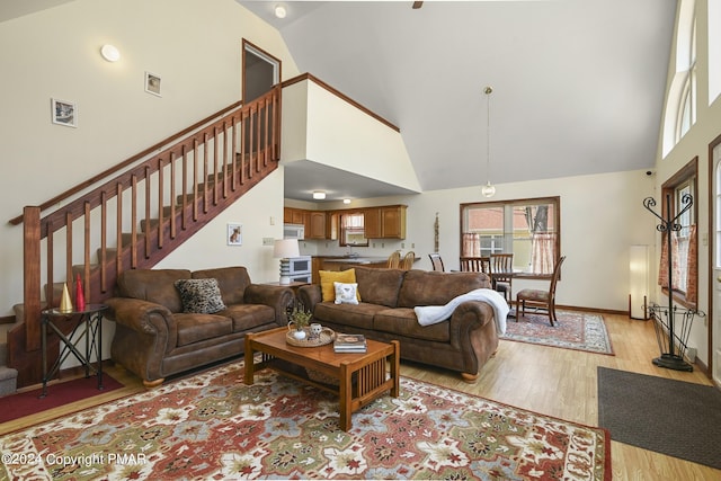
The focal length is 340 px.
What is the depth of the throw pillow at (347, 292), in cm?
410.2
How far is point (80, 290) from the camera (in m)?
2.789
